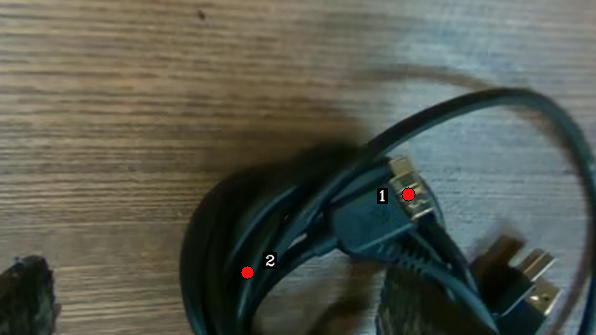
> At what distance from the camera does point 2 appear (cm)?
Estimated at 15.0 cm.
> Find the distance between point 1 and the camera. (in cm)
It's roughly 14.9 cm from the lens.
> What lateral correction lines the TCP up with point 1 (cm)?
For point 1: 5.2 cm right.
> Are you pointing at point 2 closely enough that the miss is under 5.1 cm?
yes
